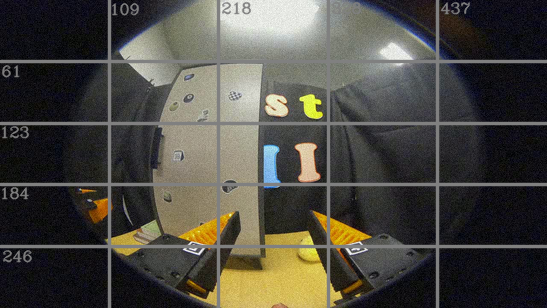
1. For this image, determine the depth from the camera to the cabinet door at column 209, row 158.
0.350m.
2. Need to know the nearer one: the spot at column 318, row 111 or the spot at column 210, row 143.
The spot at column 210, row 143.
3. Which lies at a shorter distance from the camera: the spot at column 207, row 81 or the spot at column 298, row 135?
The spot at column 207, row 81.
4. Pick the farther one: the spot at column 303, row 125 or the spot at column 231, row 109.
The spot at column 303, row 125.
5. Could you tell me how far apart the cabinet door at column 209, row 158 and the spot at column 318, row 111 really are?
0.961m.
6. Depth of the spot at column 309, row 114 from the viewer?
1.004m.
